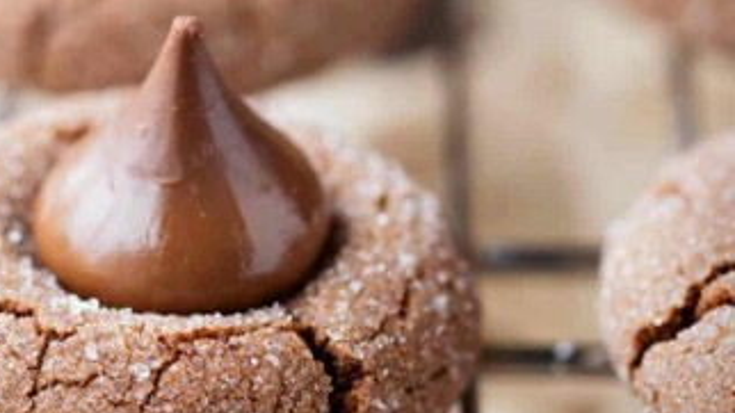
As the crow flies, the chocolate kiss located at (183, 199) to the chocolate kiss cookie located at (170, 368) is 1.3 cm.
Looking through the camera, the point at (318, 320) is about 22.0 cm away.
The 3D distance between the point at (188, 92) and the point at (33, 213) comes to 1.8 cm.
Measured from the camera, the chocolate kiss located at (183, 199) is 22.1 cm away.
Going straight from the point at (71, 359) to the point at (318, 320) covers 1.8 cm.
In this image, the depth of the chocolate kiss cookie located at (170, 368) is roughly 21.6 cm.
